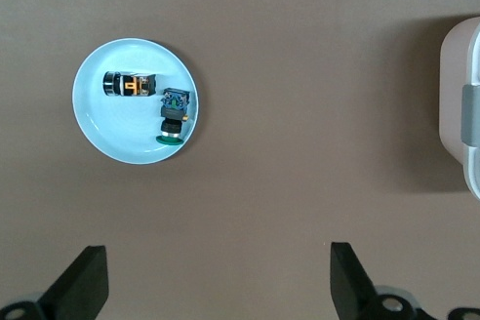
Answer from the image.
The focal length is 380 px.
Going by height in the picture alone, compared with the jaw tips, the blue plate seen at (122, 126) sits higher.
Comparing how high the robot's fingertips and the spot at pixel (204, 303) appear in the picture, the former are higher.
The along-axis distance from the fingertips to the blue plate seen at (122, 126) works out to 0.41 metres.
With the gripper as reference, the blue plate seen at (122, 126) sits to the left.
